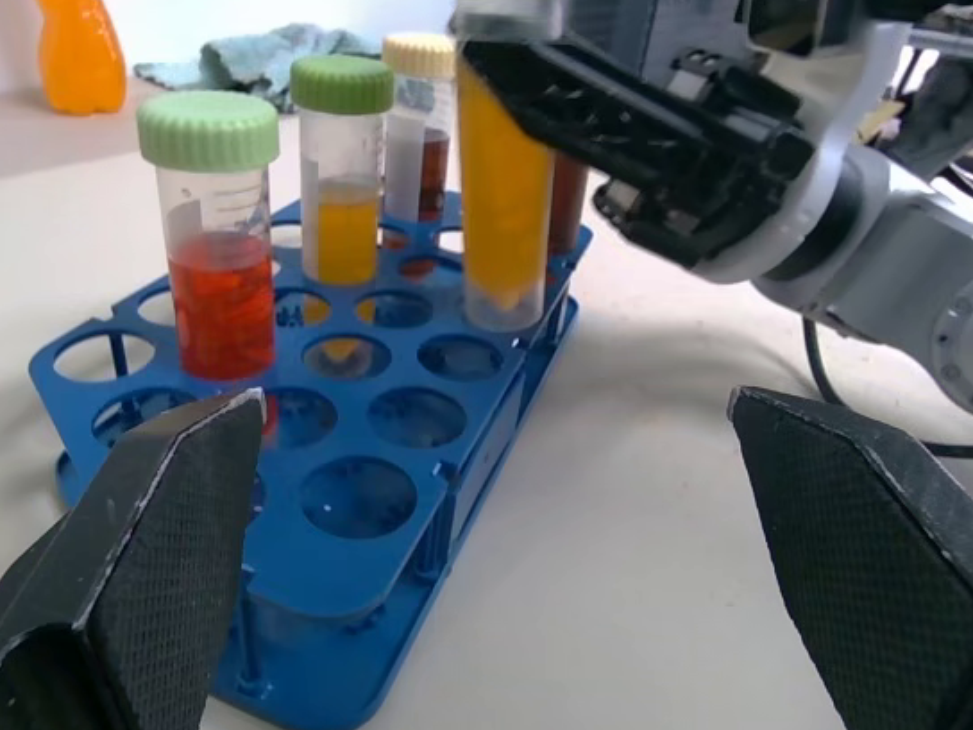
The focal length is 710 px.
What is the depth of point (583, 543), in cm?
22.0
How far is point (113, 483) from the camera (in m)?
0.069
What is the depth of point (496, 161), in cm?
21.1
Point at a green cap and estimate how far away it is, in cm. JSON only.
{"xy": [195, 133], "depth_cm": 16.4}
